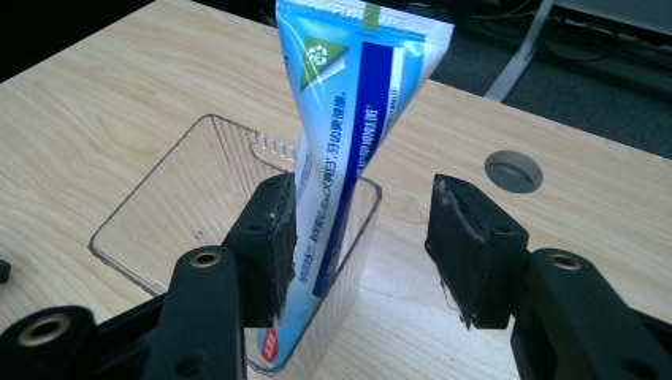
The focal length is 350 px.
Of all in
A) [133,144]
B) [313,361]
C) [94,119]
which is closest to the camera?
[313,361]

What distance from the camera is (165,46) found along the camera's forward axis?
1.450 feet

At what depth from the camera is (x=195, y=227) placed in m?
0.217

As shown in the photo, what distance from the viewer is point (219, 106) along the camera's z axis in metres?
0.369

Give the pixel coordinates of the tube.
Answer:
[349, 135]

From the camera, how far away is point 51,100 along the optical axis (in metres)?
0.382

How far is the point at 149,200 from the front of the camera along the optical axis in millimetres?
177

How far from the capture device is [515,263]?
7.4 cm

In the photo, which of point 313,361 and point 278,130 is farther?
point 278,130

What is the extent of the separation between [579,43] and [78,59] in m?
1.945

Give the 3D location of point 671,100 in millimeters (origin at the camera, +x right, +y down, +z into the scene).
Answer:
(1338, -360, 1361)

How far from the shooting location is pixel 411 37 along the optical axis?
0.366ft

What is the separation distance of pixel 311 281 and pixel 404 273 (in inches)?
5.09

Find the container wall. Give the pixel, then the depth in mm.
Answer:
[151,190], 175 mm

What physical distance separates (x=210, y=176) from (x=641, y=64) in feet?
6.541

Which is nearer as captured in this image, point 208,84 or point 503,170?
point 503,170

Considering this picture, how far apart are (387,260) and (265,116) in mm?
198

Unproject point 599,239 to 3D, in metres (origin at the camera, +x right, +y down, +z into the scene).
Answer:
(0.207, 0.038, 0.266)

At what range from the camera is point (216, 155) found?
0.203 m
